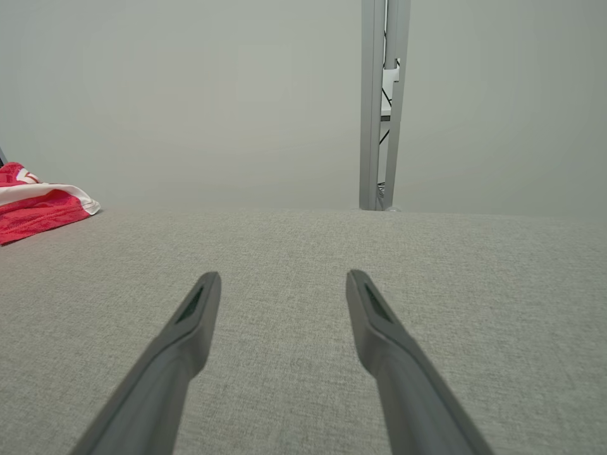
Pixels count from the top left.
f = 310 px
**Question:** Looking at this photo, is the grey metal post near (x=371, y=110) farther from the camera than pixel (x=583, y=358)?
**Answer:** Yes

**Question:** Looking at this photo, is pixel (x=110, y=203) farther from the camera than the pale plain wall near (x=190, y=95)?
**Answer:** Yes

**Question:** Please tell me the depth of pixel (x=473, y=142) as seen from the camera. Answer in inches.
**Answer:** Roughly 21 inches

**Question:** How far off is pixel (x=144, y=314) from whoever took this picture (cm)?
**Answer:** Roughly 21 centimeters

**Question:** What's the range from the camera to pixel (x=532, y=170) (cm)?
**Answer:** Roughly 54 centimeters

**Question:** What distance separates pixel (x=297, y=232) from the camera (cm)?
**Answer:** Roughly 31 centimeters

